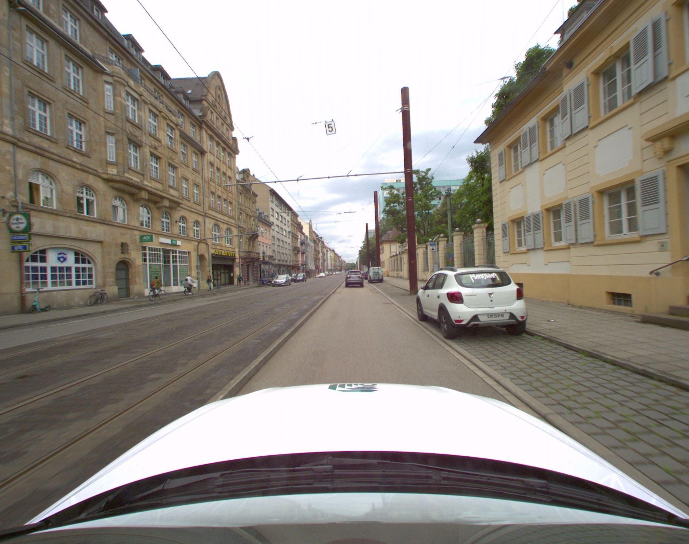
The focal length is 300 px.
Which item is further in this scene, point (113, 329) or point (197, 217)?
point (197, 217)

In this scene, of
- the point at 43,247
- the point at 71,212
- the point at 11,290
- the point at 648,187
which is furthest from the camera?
the point at 71,212

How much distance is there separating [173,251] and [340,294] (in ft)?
57.2

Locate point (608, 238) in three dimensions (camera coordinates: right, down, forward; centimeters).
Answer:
(706, -89, 782)

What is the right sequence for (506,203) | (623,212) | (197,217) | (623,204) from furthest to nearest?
(197,217), (506,203), (623,204), (623,212)

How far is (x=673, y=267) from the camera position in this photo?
610 centimetres

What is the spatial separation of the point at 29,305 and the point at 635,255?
24327 mm

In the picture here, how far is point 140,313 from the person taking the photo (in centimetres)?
1411

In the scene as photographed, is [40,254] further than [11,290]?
Yes

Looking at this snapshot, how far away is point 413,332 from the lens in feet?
24.2

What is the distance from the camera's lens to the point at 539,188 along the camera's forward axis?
419 inches

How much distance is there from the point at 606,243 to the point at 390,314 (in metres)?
6.44

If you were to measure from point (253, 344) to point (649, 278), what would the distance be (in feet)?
28.9

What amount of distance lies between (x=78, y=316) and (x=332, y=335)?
48.5 feet

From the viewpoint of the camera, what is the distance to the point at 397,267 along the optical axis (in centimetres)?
5201

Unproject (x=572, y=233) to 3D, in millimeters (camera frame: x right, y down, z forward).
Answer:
(6838, -1140, 8787)

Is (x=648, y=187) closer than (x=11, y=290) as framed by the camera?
Yes

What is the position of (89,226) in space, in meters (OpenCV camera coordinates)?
(-15.93, -2.85, 18.77)

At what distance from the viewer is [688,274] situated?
6.08 metres

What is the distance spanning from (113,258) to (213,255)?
13942 millimetres

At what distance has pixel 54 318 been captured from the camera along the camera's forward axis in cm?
1353

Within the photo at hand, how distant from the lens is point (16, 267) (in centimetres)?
1470

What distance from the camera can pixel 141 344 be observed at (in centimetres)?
644
